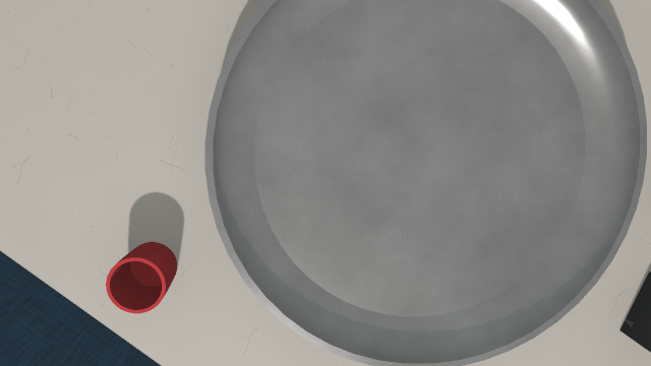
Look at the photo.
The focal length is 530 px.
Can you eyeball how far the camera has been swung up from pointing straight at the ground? about 10 deg
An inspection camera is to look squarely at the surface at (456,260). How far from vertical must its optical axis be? about 0 deg
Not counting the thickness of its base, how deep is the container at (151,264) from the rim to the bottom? about 3.3 cm
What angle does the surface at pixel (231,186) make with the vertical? about 56 deg
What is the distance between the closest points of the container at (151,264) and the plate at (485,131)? about 3.4 cm
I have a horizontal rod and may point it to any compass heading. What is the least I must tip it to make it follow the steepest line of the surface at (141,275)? about 1 deg
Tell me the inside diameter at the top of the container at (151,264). about 2.7 cm
